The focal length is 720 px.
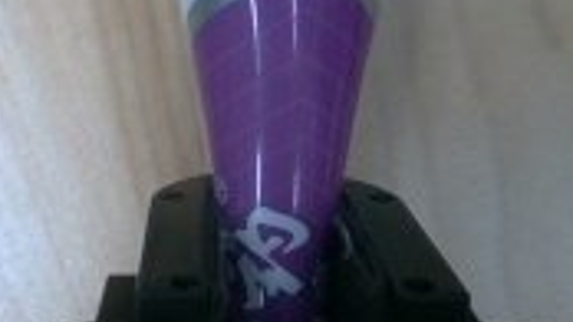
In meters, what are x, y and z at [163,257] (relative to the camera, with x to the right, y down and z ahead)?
(-0.014, 0.011, 0.080)

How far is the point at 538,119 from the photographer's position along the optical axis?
0.14 m

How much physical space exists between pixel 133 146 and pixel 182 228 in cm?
5.0

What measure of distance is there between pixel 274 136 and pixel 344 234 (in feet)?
0.05

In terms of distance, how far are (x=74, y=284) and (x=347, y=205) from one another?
0.208ft

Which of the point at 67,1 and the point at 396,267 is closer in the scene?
the point at 396,267

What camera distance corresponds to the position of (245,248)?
0.289 feet

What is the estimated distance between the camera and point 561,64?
144 millimetres

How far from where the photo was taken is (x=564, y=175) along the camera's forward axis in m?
0.15

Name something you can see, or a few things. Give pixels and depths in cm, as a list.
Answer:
- toothpaste tube (291, 60): 8.4 cm

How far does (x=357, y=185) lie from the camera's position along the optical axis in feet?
0.33

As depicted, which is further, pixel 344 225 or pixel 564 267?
pixel 564 267

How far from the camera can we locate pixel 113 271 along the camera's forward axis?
0.13 metres

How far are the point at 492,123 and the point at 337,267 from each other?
0.212ft

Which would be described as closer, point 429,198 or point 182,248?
point 182,248

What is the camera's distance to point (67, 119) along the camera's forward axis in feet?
0.42

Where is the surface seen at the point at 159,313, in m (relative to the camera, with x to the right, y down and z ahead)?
(-0.013, 0.016, 0.073)

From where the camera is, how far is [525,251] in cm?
14.7
